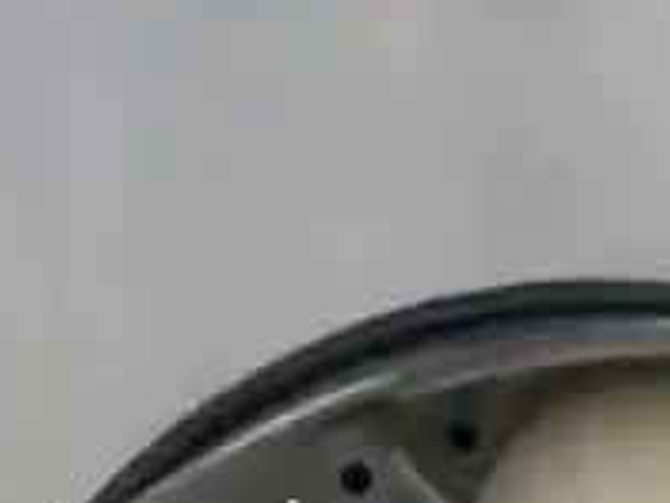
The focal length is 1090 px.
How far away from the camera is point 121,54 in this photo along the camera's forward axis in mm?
394

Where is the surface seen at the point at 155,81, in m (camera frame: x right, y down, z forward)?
(-0.056, -0.056, 0.393)

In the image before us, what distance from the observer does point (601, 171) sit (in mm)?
386

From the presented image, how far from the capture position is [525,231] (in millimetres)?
387

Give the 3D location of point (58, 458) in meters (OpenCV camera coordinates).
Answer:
(-0.090, 0.070, 0.395)

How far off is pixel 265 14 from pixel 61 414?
0.151 meters

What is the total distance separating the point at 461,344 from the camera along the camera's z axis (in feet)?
0.563

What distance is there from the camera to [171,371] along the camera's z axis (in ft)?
1.292

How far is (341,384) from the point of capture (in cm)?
17.2

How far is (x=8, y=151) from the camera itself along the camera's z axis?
0.396 m

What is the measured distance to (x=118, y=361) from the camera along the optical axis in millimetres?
395

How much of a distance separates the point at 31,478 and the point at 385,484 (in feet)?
0.640

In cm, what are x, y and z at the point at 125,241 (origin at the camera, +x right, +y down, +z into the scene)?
(-6.7, -0.3, 39.4)

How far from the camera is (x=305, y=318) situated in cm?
39.1
